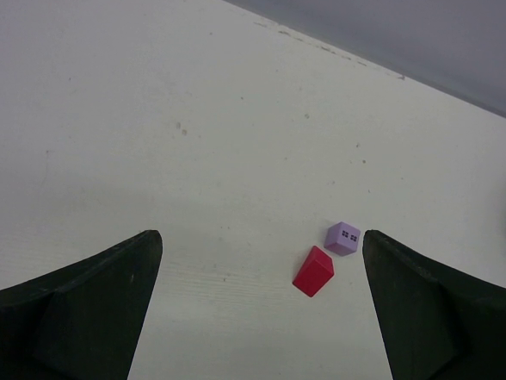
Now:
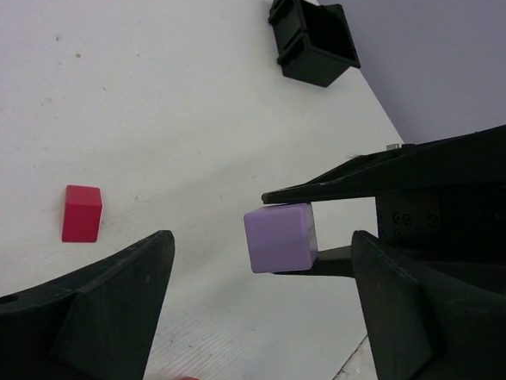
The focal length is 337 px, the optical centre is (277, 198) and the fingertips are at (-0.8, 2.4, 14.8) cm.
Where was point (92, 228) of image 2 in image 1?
[315, 286]
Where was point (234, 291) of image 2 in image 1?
out of view
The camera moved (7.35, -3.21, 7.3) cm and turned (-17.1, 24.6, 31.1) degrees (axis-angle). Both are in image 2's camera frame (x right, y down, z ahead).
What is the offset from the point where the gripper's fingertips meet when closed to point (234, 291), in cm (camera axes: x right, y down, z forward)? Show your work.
In image 1: out of view, so can't triangulate
Estimated depth ≈ 38.7 cm
Right of the camera = (x - centre x) · depth / focal length = (234 - 277) · 38.7 / 337 = -4.9 cm
Down from the camera = (y - centre y) · depth / focal length = (291 - 198) · 38.7 / 337 = 10.7 cm
From the fingertips = (right, down, depth) - fingertips = (-4.9, 10.7, 38.7) - (-0.8, 2.4, 14.8) = (-4.1, 8.3, 23.9) cm
Between the fingers? no
